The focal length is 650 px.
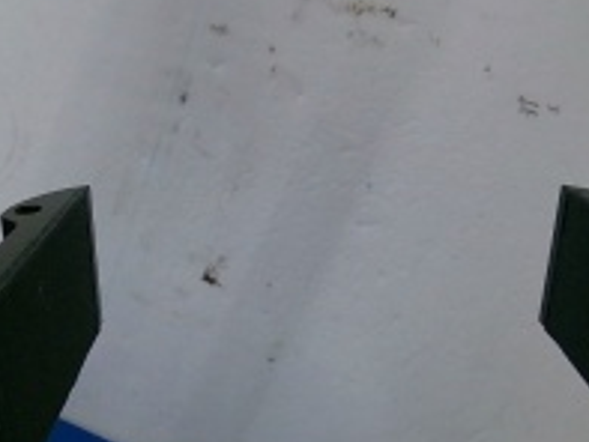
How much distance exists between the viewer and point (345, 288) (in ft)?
0.882

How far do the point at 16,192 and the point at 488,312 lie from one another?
0.206 m

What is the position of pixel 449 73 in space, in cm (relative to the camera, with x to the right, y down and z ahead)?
(6.1, -5.8, 25.7)

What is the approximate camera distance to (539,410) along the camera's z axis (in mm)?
266

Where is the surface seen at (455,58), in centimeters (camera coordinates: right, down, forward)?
(6.3, -6.4, 25.6)

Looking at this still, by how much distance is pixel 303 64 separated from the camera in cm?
26.2

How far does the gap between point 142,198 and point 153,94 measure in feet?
0.146

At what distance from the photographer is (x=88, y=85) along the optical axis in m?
0.272

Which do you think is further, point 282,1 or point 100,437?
point 100,437

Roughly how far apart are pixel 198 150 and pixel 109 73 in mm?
51

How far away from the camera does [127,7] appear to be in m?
0.268

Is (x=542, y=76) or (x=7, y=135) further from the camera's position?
(x=7, y=135)

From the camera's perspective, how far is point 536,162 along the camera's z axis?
25.7cm

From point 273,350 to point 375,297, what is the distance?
0.158 ft

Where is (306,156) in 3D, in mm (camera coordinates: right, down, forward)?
(5, -26, 266)

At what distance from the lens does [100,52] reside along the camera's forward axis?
0.887 feet

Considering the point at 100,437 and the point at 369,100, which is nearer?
the point at 369,100

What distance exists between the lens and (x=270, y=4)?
0.858ft

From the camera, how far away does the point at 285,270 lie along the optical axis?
0.887ft

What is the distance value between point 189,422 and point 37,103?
153 mm

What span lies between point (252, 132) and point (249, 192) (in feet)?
0.081
